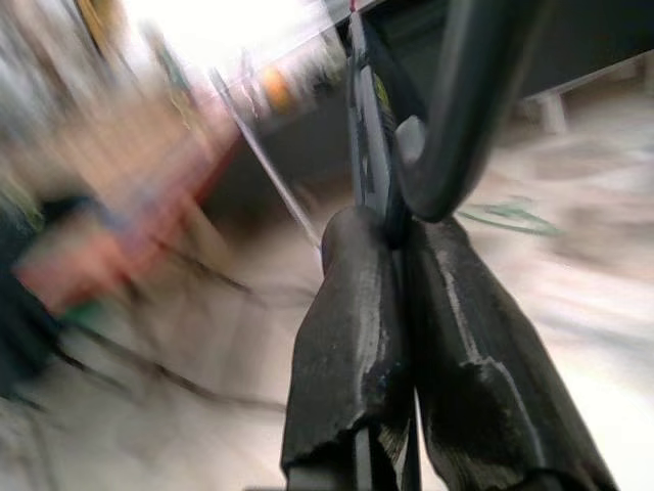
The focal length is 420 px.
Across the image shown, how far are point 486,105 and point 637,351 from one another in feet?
3.340

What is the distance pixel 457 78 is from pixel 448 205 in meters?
0.019

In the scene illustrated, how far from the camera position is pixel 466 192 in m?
0.067

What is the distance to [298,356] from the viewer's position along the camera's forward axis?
0.065 m

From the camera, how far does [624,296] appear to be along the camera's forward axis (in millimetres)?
914

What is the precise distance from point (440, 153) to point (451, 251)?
0.016 metres

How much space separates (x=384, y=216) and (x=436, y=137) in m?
0.024

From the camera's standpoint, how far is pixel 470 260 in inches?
2.68

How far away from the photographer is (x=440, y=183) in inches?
2.64

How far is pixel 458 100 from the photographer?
0.187 feet

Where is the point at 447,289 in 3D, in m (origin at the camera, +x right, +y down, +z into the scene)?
(0.018, 0.008, 0.064)

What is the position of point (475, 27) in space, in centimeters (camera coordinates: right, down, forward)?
(1.9, -2.7, 5.2)

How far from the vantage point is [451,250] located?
0.070m

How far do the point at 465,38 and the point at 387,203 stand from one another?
0.118ft

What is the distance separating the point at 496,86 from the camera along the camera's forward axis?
54mm

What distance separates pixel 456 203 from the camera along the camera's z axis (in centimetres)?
6.6

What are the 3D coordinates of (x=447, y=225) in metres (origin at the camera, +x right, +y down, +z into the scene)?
(0.022, -0.003, 0.075)
